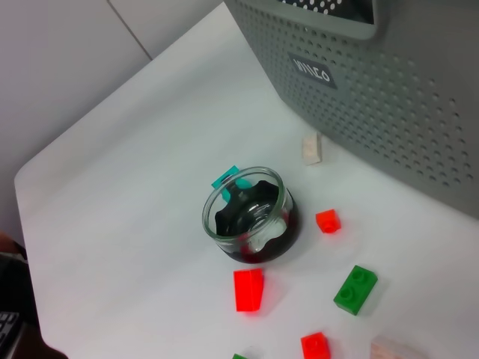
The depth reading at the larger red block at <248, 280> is 36 cm.
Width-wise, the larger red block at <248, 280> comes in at 2 cm.
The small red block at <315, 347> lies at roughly 31 cm from the camera.
